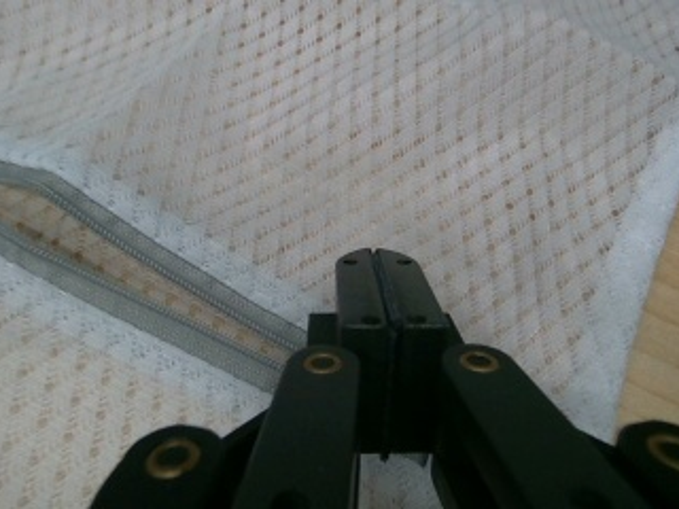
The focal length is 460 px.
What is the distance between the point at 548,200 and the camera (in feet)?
0.467

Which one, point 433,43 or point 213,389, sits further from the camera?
point 433,43

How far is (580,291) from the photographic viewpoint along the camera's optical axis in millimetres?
133

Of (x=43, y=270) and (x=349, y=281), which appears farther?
(x=43, y=270)

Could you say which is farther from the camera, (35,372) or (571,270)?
(571,270)

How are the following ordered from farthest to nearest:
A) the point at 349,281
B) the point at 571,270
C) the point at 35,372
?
the point at 571,270, the point at 35,372, the point at 349,281

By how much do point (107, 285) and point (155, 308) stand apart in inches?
0.60

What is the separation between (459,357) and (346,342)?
18 millimetres

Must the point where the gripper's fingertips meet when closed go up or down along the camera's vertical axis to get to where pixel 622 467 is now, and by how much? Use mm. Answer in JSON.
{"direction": "down", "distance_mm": 19}

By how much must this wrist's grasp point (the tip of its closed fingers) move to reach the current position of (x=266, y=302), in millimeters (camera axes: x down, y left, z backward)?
(6, 27, -13)

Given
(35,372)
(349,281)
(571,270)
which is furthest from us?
(571,270)

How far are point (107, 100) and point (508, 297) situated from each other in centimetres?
13.3

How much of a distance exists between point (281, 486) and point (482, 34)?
156 millimetres

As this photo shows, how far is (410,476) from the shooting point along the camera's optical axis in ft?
0.309

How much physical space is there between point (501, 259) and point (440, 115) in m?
0.051

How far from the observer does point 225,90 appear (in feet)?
0.467

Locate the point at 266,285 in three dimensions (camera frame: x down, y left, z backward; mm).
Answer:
(9, 20, -128)

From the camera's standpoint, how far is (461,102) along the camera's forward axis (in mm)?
151

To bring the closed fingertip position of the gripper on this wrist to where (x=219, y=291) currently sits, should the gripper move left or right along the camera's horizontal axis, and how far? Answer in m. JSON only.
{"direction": "left", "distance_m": 0.040}

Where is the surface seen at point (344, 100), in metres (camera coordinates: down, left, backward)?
(-0.049, -0.002, -0.145)

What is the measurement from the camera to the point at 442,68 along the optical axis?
152 millimetres

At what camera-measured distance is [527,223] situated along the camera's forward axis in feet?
0.457

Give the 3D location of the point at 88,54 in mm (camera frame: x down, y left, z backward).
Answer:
(-64, 80, -144)

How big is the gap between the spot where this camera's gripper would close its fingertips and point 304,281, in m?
0.021

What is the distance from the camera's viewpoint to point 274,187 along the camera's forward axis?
0.137 m

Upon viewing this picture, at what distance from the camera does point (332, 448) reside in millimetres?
53

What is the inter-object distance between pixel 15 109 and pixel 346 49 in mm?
105
